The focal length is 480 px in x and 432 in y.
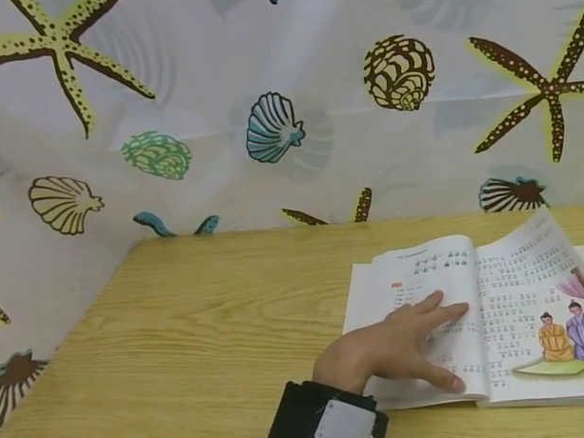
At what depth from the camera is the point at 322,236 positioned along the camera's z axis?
0.697 metres

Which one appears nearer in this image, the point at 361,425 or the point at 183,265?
the point at 361,425

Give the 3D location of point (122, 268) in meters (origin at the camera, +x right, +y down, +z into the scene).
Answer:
(-0.239, 0.078, 0.751)

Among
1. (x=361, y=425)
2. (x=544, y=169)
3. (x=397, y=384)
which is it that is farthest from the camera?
(x=544, y=169)

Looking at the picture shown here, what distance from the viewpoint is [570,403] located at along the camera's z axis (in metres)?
0.385

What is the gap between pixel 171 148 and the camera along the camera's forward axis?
0.662 m

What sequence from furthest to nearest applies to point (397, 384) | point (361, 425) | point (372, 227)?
point (372, 227) > point (397, 384) > point (361, 425)

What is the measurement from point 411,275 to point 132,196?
0.413 m

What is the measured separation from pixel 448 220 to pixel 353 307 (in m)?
0.207

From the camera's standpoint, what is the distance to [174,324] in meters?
0.620

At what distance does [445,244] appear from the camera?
0.553 metres

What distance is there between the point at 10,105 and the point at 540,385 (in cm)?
61.3

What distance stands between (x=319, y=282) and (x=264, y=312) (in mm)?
78

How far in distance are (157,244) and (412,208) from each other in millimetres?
396

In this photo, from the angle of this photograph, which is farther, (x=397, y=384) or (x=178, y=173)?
(x=178, y=173)

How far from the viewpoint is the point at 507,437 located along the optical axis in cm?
38.7

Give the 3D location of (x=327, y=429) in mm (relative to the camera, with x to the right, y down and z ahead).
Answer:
(25, 165, 340)

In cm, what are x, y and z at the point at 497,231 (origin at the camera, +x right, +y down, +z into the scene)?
(27.4, 1.9, 60.5)

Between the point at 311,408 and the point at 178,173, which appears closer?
the point at 311,408

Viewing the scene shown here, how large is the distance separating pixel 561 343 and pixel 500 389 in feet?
0.259

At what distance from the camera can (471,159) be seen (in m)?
0.588

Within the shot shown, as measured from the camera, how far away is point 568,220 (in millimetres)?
573

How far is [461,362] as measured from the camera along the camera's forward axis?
0.429 metres
